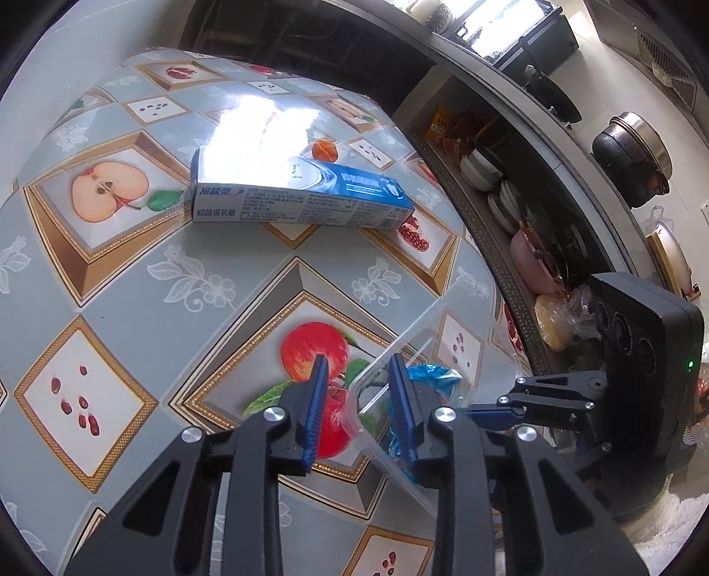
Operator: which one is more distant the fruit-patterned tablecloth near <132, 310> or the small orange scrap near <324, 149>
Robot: The small orange scrap
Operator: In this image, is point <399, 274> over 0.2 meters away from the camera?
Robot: Yes
